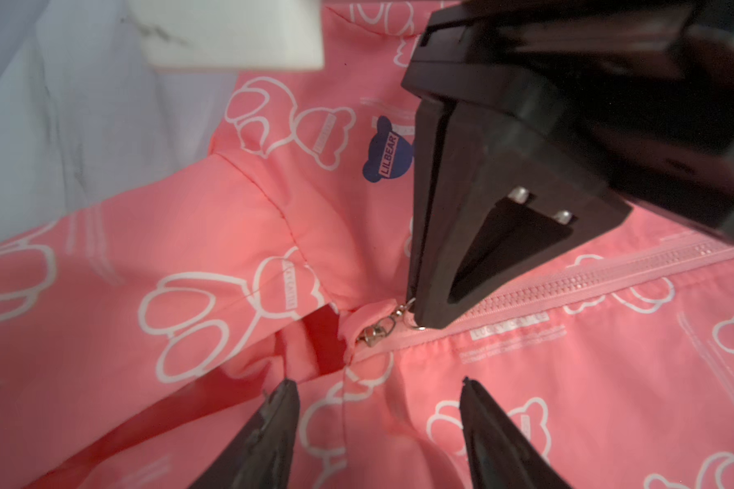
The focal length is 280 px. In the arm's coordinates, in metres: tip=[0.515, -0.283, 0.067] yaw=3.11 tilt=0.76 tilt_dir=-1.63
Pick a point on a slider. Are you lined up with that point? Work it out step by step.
Slider: pixel (371, 335)
Going straight down, the gripper lands at: (386, 380)
Gap right in the picture: about -0.007 m
Gap up in the picture: about 0.019 m
Picture right, in the arm's axes = (cos(yaw), sin(yaw)) = (cos(3.11), sin(3.11)) = (-1.000, 0.032)
Picture up, in the arm's axes = (-sin(yaw), cos(yaw)) = (-0.032, -1.000)
Move = gap right * picture right + gap up * picture up = -0.007 * (-1.000, 0.032) + 0.019 * (-0.032, -1.000) = (0.006, -0.019) m
New position = tip + move = (0.515, -0.283) + (0.006, -0.019) = (0.521, -0.302) m
Distance to move = sqrt(0.006^2 + (-0.019)^2) = 0.01992 m
Lined up (within 0.02 m)? 0.01992 < 0.02, so yes
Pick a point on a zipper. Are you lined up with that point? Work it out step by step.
Zipper: pixel (593, 274)
Going straight down, the gripper lands at: (386, 380)
Gap right in the picture: about 0.108 m
Gap up in the picture: about 0.045 m
Picture right, in the arm's axes = (cos(yaw), sin(yaw)) = (cos(3.11), sin(3.11)) = (-1.000, 0.032)
Picture up, in the arm's axes = (-sin(yaw), cos(yaw)) = (-0.032, -1.000)
Move = gap right * picture right + gap up * picture up = 0.108 * (-1.000, 0.032) + 0.045 * (-0.032, -1.000) = (-0.109, -0.042) m
New position = tip + move = (0.515, -0.283) + (-0.109, -0.042) = (0.406, -0.325) m
Distance to move = sqrt((-0.109)^2 + (-0.042)^2) = 0.117 m
Lined up (within 0.02 m)? 0.117 >= 0.02, so no
